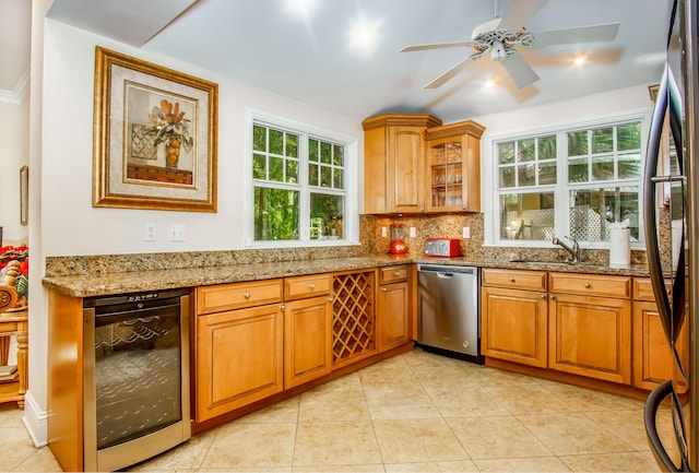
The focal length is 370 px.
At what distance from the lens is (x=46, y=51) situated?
211cm

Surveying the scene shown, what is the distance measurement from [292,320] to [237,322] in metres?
0.43

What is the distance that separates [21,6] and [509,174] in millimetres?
4349

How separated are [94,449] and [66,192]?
1395 mm

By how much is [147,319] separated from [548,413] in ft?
8.19

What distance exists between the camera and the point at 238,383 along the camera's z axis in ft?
7.43

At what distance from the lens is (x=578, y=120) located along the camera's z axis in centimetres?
343

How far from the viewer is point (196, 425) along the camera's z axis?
7.08 ft

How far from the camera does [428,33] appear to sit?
2932 millimetres

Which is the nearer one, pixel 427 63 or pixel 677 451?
pixel 677 451

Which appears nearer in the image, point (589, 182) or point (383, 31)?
point (383, 31)

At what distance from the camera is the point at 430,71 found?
3.37 metres

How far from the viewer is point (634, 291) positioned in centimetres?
262

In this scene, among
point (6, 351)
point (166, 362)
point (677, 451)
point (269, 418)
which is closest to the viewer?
point (677, 451)

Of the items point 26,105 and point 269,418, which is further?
point 26,105

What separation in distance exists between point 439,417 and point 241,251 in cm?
188

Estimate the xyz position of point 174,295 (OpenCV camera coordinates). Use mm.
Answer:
(-933, 314, 1989)

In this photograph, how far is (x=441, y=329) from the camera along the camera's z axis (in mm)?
3525

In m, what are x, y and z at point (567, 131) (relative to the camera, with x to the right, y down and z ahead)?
(2.06, -0.99, 3.53)

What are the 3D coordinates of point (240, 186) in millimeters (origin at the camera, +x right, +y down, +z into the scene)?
(-879, -406, 3021)

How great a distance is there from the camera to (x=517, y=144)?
386 centimetres

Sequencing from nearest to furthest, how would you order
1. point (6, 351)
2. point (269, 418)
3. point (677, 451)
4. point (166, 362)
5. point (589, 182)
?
point (677, 451) → point (166, 362) → point (269, 418) → point (6, 351) → point (589, 182)

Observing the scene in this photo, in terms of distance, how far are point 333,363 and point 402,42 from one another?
2.63 m
